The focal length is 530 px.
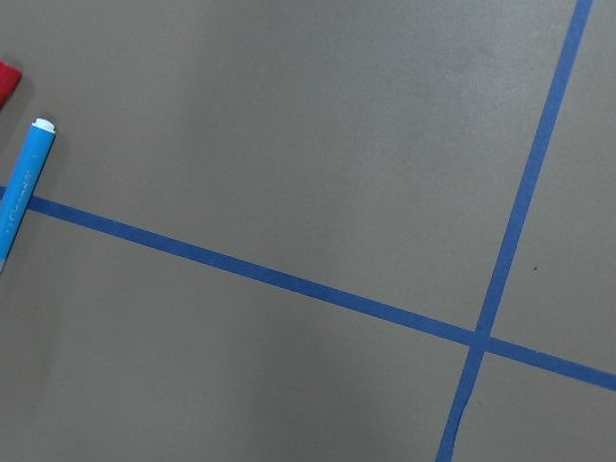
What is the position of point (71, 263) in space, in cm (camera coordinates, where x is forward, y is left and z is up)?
(36.4, 16.2, -2.2)

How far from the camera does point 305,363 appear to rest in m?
0.351

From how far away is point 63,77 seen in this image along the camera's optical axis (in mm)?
368

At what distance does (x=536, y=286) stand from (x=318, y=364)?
153mm

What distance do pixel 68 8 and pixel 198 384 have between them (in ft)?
0.902

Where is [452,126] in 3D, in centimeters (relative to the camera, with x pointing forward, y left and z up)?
(34.9, -9.7, 7.0)

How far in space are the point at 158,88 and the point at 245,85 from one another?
0.196ft

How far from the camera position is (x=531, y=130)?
1.133 feet

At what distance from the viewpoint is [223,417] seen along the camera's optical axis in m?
0.354

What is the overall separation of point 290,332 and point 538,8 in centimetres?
27.3

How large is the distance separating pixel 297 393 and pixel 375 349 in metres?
0.059

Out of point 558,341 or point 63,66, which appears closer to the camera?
point 558,341

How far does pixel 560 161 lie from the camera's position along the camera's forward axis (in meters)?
0.343

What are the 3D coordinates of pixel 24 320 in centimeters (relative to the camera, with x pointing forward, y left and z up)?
(36.5, 19.4, -6.1)

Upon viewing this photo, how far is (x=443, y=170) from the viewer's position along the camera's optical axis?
0.349m

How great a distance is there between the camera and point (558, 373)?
1.112ft

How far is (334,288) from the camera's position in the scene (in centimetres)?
35.1

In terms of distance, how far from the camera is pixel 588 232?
0.340 metres

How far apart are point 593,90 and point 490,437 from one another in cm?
23.9

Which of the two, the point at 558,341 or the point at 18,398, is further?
the point at 18,398
